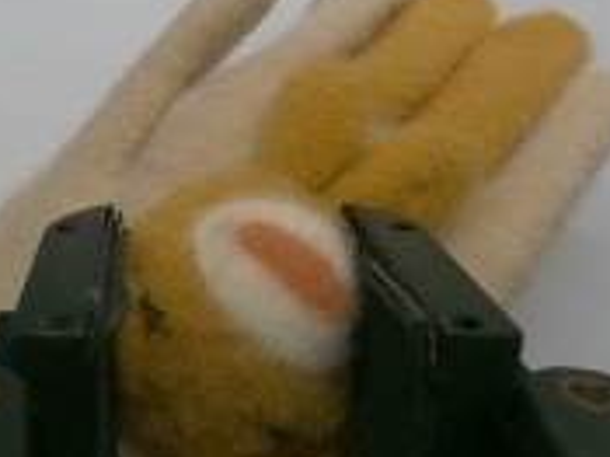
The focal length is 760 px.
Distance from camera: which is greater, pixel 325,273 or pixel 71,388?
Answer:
Pixel 325,273.
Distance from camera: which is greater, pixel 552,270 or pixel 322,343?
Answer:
Pixel 552,270.
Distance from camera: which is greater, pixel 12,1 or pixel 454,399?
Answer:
Pixel 12,1.
